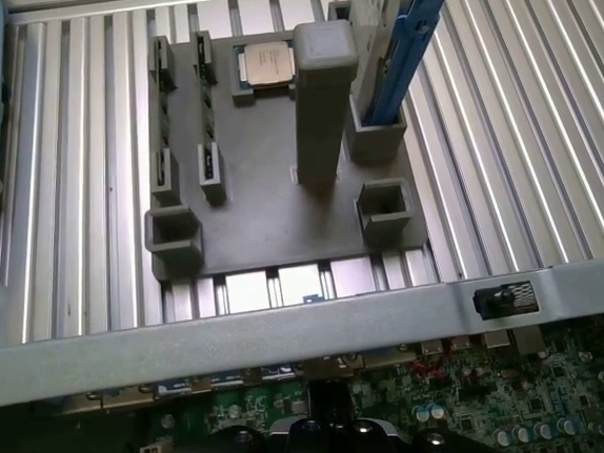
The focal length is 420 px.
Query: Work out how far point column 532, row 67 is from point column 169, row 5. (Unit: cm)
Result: 34.7
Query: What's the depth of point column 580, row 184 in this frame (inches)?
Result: 13.2
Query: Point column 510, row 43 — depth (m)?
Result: 0.392
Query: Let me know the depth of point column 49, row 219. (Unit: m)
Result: 0.319
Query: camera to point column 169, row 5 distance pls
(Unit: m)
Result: 0.405
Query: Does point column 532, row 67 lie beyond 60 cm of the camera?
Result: No
